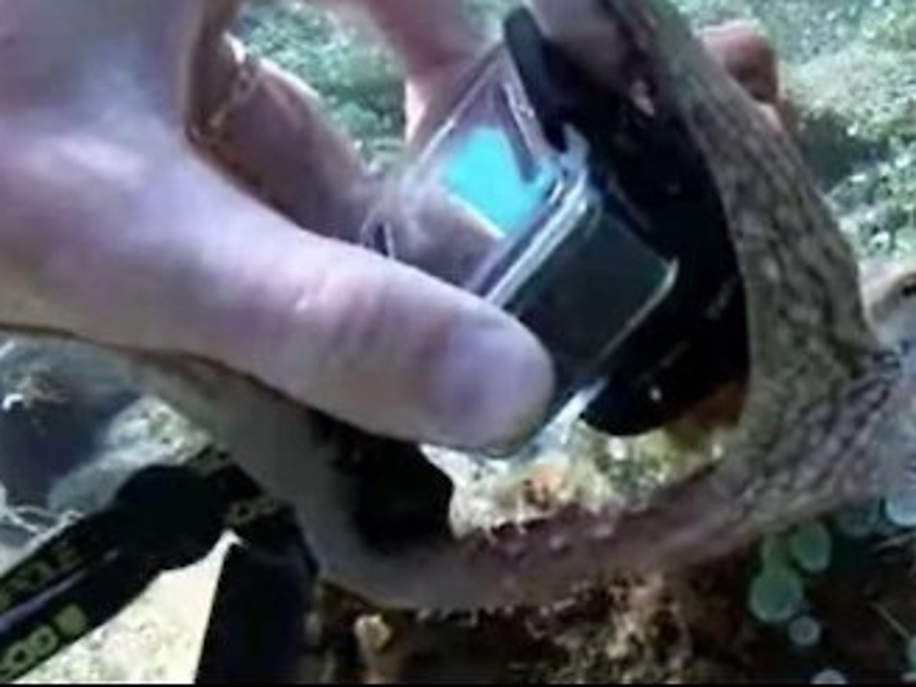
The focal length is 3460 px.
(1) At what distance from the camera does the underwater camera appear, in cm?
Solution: About 58.3 centimeters.
